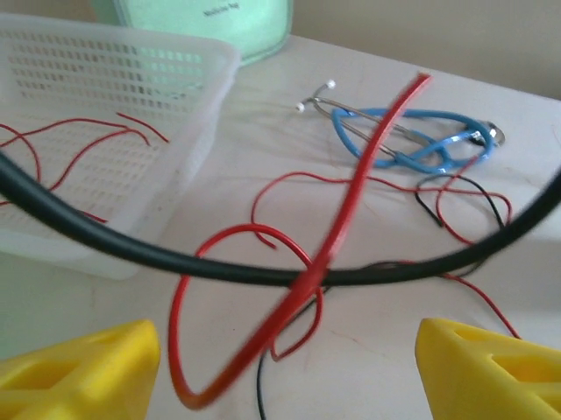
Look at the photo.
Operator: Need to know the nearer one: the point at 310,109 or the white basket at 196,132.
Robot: white basket at 196,132
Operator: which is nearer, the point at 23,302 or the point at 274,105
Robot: point at 23,302
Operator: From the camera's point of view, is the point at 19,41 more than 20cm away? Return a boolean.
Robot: true
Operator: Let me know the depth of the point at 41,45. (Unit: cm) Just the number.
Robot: 38.6
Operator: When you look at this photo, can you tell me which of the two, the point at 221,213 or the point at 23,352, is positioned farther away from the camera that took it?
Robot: point at 221,213
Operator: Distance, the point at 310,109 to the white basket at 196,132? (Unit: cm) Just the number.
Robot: 22.8
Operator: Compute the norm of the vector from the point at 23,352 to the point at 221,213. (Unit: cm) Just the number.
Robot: 18.6
